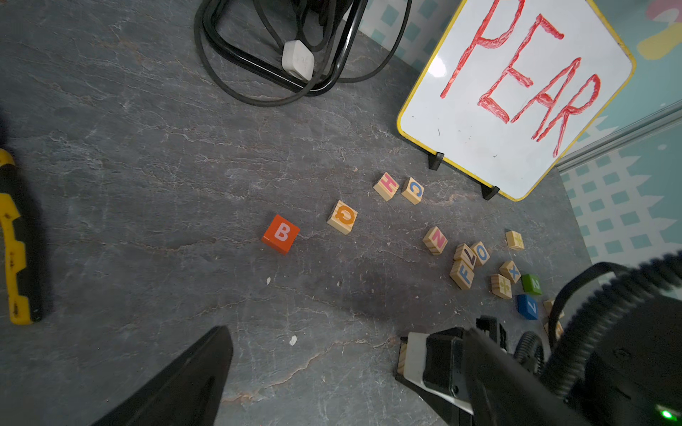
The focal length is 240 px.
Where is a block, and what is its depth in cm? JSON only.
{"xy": [280, 234], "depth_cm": 25.3}
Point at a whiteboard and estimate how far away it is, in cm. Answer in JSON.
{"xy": [529, 65], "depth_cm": 38.0}
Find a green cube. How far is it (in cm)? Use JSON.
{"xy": [531, 281], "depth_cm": 43.8}
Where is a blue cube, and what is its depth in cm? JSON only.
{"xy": [526, 308], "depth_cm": 40.4}
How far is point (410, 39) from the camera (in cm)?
54.3
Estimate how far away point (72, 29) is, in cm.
24.5
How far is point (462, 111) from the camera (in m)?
0.40
